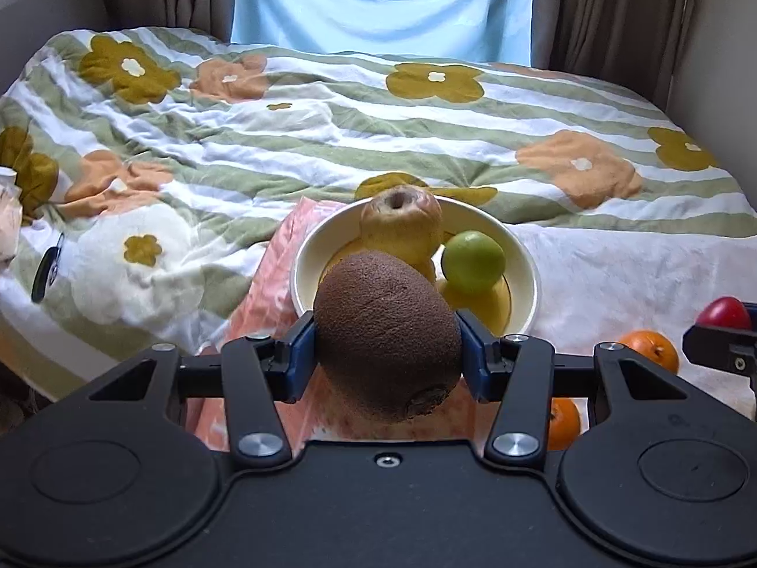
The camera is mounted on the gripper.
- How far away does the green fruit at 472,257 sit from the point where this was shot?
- 33.3 cm
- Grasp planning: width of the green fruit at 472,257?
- 5.1 cm
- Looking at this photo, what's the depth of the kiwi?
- 12.4 cm
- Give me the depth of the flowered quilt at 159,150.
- 87.5 cm
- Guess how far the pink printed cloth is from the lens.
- 27.5 cm
